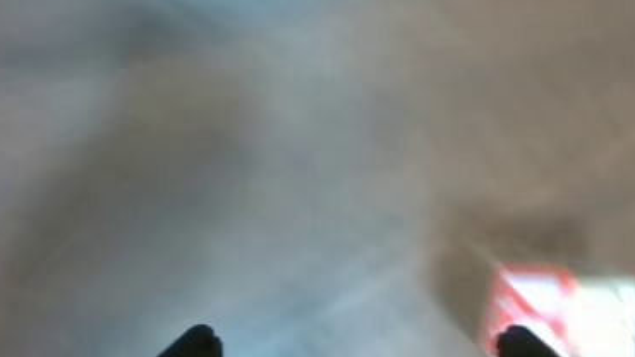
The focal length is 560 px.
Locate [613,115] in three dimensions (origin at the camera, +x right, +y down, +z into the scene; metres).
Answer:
(0.113, -0.024, 0.206)

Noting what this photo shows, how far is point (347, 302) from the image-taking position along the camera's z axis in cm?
19.7

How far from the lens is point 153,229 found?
0.177 metres

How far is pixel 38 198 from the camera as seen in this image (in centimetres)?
16.8

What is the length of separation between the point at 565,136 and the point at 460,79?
0.161 feet

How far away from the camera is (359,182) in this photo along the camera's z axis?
0.619 feet

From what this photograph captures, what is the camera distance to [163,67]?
0.548ft

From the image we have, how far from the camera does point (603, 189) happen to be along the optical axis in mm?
212

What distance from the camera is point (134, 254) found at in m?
0.177

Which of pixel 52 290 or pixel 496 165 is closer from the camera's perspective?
pixel 52 290

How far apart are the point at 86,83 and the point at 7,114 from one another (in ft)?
0.075

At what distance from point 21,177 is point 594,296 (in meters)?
0.184

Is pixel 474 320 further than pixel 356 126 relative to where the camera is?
Yes

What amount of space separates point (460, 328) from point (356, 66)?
107 millimetres

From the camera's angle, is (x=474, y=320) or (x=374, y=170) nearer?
(x=374, y=170)

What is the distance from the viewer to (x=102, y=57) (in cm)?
16.3

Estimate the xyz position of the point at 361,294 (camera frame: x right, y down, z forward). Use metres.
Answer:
(0.016, 0.041, 0.198)

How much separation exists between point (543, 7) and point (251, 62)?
104 millimetres

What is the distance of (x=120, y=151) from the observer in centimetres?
17.0

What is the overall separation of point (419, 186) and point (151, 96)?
0.304 feet

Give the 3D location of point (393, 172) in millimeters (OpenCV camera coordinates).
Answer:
(26, -2, 191)
